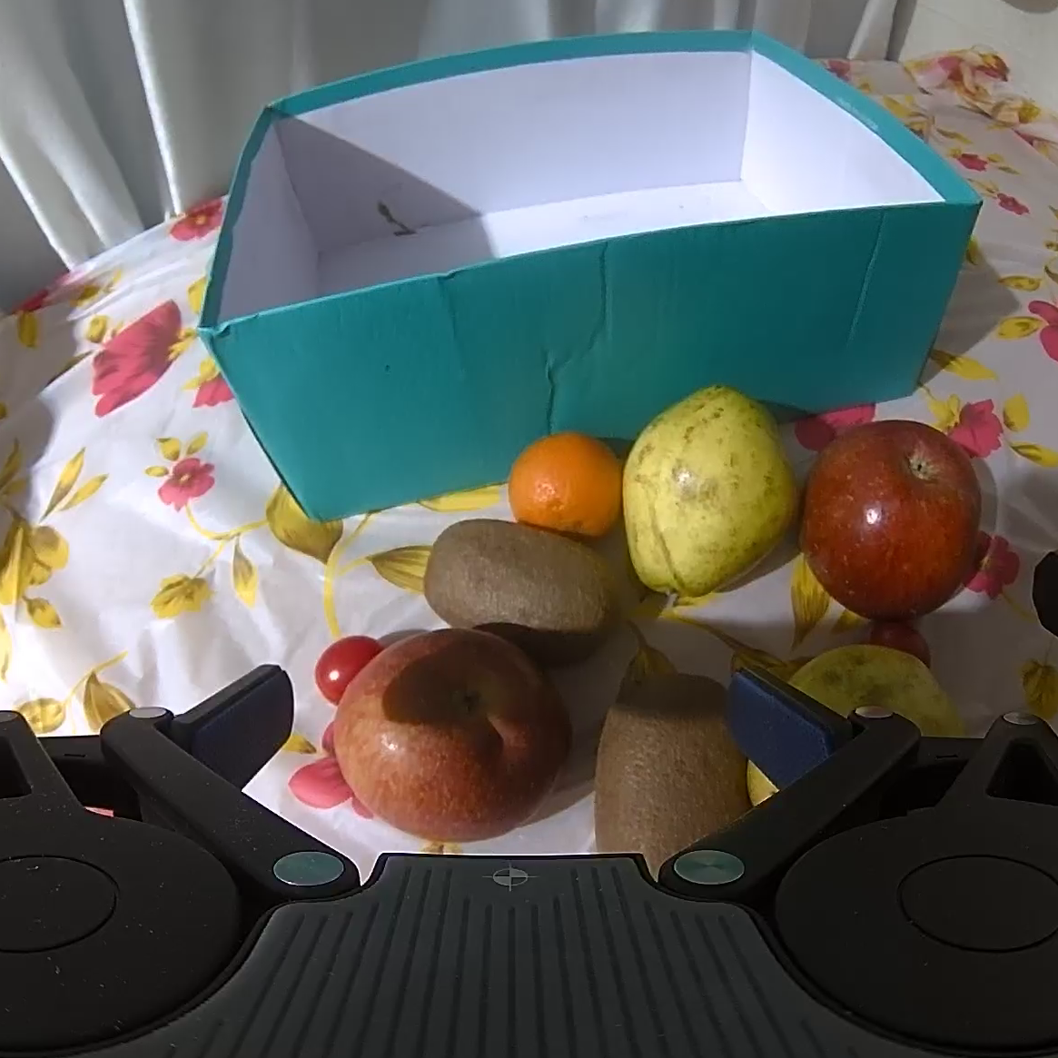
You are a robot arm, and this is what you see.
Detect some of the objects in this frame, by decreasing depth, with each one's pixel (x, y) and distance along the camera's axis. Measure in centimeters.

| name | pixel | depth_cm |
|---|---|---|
| teal box | [423, 273] | 36.4 |
| orange tangerine | [570, 482] | 23.3 |
| red cherry tomato | [341, 661] | 22.3 |
| brown kiwi | [549, 594] | 21.2 |
| yellow-green pear | [709, 490] | 20.6 |
| red cherry tomato | [903, 637] | 20.2 |
| red apple | [892, 509] | 19.3 |
| brown kiwi | [670, 771] | 17.2 |
| red apple | [448, 735] | 17.1 |
| yellow-green pear | [845, 679] | 16.6 |

